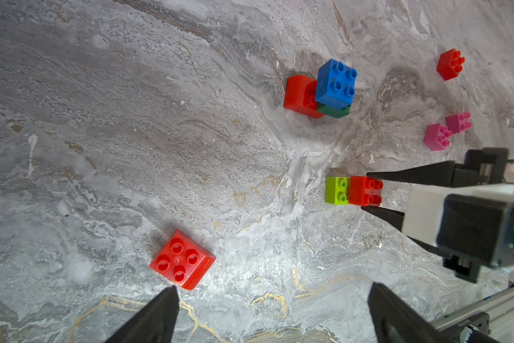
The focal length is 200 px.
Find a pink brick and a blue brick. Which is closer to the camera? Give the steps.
Pink brick: pixel (437, 137), depth ≈ 31.6 cm
Blue brick: pixel (336, 76), depth ≈ 18.5 cm
Compare the depths: 18.5 < 31.6
Closer: blue brick
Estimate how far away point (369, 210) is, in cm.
21.0
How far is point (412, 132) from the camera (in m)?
0.319
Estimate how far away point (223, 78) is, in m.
0.197
